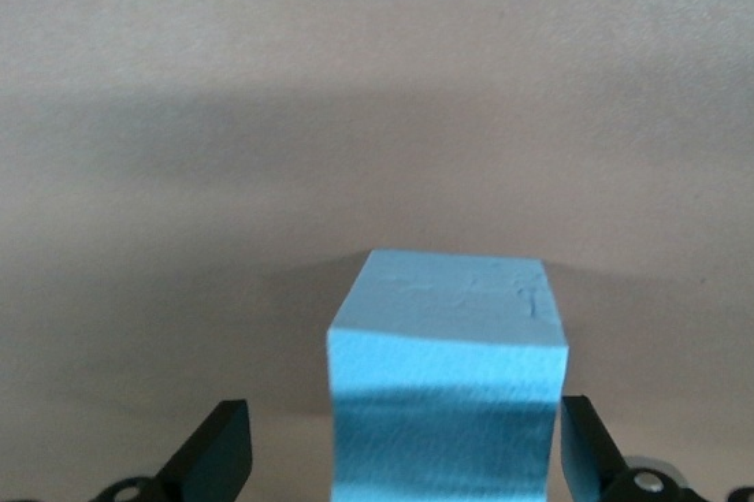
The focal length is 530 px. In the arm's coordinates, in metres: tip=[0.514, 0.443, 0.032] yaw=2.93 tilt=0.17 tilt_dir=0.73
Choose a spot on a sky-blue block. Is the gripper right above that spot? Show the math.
Sky-blue block: at (448, 350)
Going straight down, the gripper lands at: (406, 409)
Gap right in the image: about 0.016 m
Gap up in the image: about 0.036 m
Image right, in the arm's axes = (cos(yaw), sin(yaw)) = (cos(2.93), sin(2.93)) = (-0.978, 0.210)
Image up, in the arm's axes = (-sin(yaw), cos(yaw)) = (-0.210, -0.978)
Move = gap right * image right + gap up * image up = 0.016 * (-0.978, 0.210) + 0.036 * (-0.210, -0.978) = (-0.023, -0.032) m
New position = tip + move = (0.514, 0.443) + (-0.023, -0.032) = (0.491, 0.411) m
Length of the move = sqrt((-0.023)^2 + (-0.032)^2) = 0.039 m
Lined up (within 0.02 m)? 0.039 >= 0.02, so no
